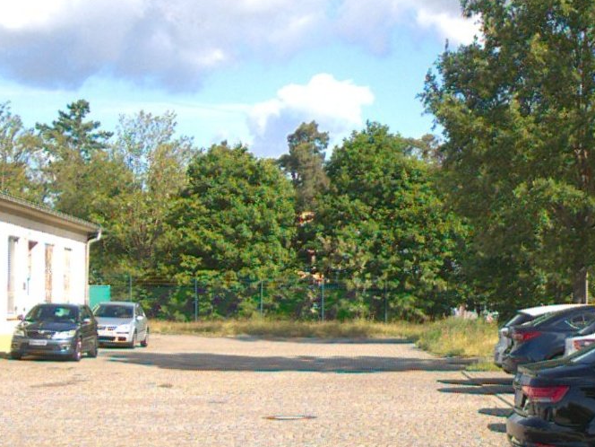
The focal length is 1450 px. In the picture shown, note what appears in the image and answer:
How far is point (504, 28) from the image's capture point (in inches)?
1279

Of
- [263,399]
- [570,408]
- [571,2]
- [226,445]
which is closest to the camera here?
[570,408]

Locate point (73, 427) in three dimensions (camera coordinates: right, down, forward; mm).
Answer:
(-3102, 2711, 20275)

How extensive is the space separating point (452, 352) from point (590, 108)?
1390cm

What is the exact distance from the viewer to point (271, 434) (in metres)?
18.7

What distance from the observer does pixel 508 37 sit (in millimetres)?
30868

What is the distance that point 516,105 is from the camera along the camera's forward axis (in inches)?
1351

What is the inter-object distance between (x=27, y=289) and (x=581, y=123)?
2077cm

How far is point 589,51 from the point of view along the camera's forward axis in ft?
104

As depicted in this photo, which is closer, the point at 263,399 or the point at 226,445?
the point at 226,445

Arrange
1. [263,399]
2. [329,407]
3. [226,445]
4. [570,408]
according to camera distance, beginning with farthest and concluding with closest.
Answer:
1. [263,399]
2. [329,407]
3. [226,445]
4. [570,408]

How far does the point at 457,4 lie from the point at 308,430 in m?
16.1

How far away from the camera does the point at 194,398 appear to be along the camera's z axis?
25720 millimetres

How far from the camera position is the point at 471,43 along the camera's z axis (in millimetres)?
33674

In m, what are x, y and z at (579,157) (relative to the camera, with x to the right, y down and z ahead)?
(6.11, -1.36, 31.12)

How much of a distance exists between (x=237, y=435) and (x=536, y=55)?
46.0 ft

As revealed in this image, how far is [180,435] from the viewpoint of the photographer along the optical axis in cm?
1889

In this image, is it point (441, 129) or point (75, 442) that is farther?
point (441, 129)

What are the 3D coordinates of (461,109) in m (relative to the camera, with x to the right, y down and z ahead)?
(3.51, -2.33, 30.92)

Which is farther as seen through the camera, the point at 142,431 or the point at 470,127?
the point at 470,127

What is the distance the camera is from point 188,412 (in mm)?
22711

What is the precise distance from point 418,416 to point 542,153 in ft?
35.5

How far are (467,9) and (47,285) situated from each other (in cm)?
2013
